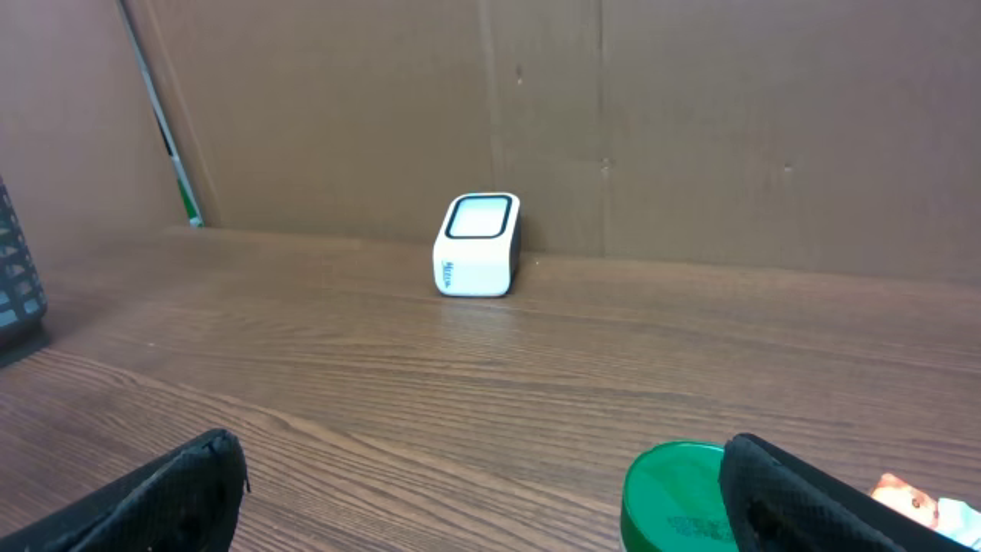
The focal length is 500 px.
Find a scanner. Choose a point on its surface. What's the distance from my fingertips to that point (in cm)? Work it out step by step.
Where the fingertips would meet: pixel (485, 456), depth ~ 9.5 cm
Scanner: pixel (479, 243), depth ~ 56.4 cm
Ahead = object depth - fingertip depth = 56.4 - 9.5 = 46.9 cm
Right of the fingertips ~ -0.8 cm
Down from the fingertips ~ -7.0 cm
Total distance = sqrt(ahead**2 + right**2 + down**2) = sqrt(46.9**2 + (-0.8)**2 + (-7.0)**2) = 47.4 cm
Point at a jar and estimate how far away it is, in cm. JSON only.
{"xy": [685, 496], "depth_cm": 20.6}
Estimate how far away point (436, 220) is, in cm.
74.9
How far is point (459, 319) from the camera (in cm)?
53.5
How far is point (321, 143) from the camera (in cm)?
79.3
